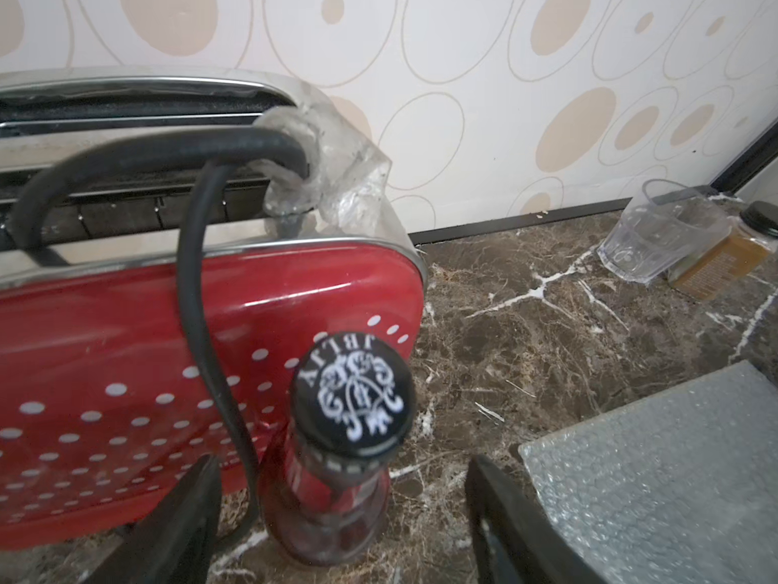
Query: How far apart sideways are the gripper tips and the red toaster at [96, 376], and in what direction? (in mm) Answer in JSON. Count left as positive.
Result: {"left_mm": 79}
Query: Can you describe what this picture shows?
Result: A gripper reaches toward a black-capped bottle beside a red toaster with white dots on a dark marbled counter, with a clear cup, a small jar and a grey board nearby.
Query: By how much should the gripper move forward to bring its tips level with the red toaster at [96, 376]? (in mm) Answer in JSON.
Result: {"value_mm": 22}
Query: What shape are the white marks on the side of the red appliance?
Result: Round dots
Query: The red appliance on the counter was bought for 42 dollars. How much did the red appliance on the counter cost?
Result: It cost 42 dollars.
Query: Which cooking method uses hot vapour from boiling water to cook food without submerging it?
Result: Steaming
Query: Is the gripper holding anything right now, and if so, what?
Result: No, its fingers are open on either side of a bottle with a black cap, not clearly gripping it.
